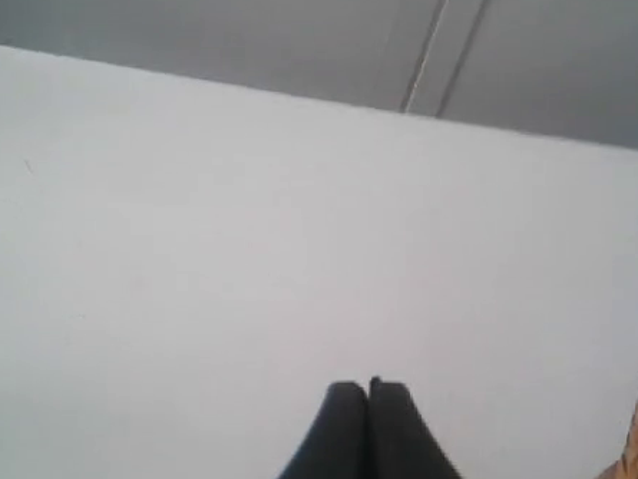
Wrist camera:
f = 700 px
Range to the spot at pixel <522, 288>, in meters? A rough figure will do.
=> 0.58 meters or so.
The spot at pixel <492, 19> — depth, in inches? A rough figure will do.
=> Roughly 39 inches from the viewpoint.
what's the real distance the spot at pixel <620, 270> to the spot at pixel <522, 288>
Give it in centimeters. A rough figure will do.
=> That's roughly 11 centimeters.
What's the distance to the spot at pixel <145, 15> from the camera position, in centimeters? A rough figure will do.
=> Maybe 104 centimeters.
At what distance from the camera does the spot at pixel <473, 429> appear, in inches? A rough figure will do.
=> Roughly 19 inches from the viewpoint.
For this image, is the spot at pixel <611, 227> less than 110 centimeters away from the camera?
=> Yes.
